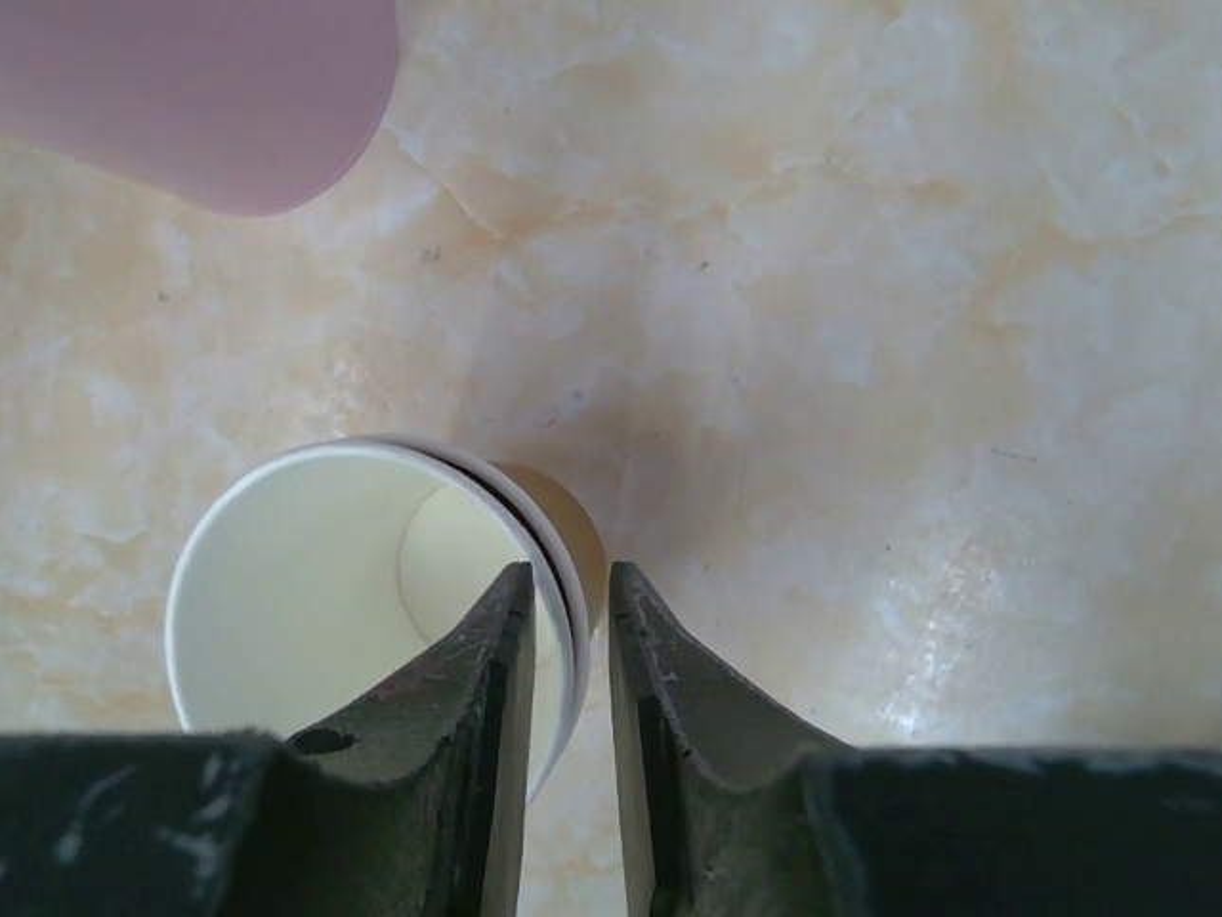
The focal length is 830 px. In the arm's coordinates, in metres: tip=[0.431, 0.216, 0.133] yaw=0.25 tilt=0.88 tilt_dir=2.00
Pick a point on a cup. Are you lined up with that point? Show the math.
Cup: at (354, 543)
Where the gripper would land if lowered straight down: (653, 528)
Offset right in the picture ≈ -0.076 m
Offset up in the picture ≈ -0.002 m
Picture right, in the arm's axes = (cos(yaw), sin(yaw)) = (cos(0.25), sin(0.25)) = (0.969, 0.247)
Picture up, in the arm's axes = (-sin(yaw), cos(yaw)) = (-0.247, 0.969)
Move = offset right * picture right + offset up * picture up = -0.076 * (0.969, 0.247) + (-0.002) * (-0.247, 0.969) = (-0.073, -0.021) m
New position = tip + move = (0.431, 0.216) + (-0.073, -0.021) = (0.358, 0.195) m
Length of the move = sqrt((-0.073)^2 + (-0.021)^2) = 0.076 m
Lined up (within 0.02 m)? 0.076 >= 0.02, so no
